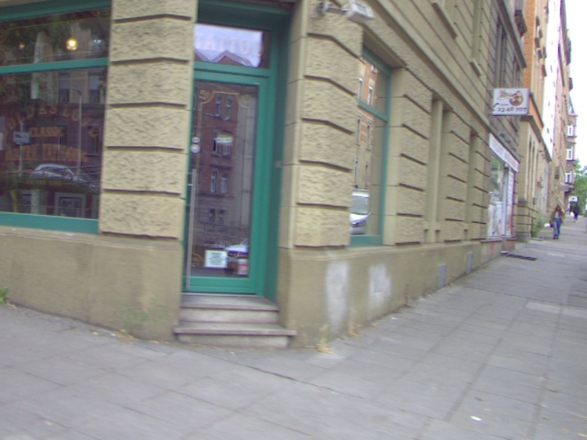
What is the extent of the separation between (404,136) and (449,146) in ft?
11.5

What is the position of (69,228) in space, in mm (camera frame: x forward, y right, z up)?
(6177, -2207, -85)

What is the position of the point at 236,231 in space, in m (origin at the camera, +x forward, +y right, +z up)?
(8.59, -0.76, -0.14)

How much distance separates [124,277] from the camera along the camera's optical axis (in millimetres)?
5632

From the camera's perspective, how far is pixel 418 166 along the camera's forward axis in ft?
31.8

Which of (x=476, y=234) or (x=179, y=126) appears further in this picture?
(x=476, y=234)

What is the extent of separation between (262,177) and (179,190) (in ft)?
3.88

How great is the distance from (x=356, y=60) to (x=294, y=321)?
2.65 metres

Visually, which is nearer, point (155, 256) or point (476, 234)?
point (155, 256)

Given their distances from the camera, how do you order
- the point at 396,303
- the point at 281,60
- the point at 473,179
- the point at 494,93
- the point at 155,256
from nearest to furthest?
the point at 155,256 < the point at 281,60 < the point at 396,303 < the point at 473,179 < the point at 494,93

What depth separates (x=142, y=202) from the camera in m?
5.64

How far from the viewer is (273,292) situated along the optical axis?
257 inches

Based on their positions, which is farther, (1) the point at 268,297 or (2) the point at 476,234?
(2) the point at 476,234

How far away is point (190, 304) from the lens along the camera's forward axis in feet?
19.4

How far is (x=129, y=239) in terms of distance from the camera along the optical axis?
225 inches

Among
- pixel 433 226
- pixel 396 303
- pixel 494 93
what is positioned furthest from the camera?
pixel 494 93

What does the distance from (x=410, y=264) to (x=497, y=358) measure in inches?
100

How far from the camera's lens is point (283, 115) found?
256 inches

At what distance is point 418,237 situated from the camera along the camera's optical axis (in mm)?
9972

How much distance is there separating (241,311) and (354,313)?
1465 millimetres

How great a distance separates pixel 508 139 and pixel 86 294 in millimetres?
17676

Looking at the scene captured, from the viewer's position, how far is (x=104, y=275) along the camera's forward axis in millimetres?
5721

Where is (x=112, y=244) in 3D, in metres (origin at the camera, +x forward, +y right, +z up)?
(5.73, -1.63, -0.22)
